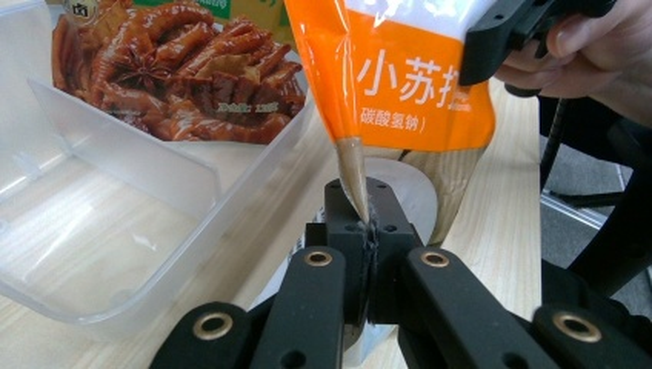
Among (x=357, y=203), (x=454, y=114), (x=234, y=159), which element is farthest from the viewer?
(x=234, y=159)

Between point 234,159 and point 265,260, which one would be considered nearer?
point 265,260

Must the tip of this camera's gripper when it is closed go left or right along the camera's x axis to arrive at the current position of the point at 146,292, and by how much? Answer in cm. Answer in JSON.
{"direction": "left", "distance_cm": 8.6}

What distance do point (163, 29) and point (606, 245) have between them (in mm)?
507

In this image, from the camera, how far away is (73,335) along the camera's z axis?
0.165 meters

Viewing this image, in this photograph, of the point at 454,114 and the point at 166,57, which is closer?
the point at 454,114

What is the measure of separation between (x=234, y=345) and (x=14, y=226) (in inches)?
8.52

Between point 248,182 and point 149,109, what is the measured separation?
8.7 centimetres

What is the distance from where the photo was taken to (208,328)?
57 millimetres

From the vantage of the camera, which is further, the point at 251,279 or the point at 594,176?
the point at 594,176

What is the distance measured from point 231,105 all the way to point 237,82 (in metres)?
0.018

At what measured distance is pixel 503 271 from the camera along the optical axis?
24.8 cm

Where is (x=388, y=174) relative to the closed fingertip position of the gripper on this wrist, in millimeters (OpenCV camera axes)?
(17, -12, 31)

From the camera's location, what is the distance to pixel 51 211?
0.202 meters

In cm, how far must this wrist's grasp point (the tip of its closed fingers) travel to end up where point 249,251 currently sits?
12.2

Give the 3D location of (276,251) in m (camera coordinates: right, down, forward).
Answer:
(-0.033, 0.044, 0.219)

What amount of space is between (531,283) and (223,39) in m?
0.271

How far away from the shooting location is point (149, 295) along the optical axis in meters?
0.156

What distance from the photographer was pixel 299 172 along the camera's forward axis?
0.882 ft

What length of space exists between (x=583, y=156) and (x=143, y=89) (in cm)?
206.7

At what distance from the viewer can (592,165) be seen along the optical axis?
1.655 m

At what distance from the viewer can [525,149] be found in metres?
0.363

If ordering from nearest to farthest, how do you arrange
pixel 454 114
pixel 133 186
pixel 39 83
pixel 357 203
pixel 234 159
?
pixel 357 203 < pixel 454 114 < pixel 39 83 < pixel 133 186 < pixel 234 159

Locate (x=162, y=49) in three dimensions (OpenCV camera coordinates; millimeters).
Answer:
(-96, -79, 193)

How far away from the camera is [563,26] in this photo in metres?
0.148

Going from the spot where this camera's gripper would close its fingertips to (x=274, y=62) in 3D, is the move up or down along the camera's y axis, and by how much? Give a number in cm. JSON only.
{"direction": "up", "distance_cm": 8.8}

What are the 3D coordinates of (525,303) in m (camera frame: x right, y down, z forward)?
(0.140, 0.084, 0.233)
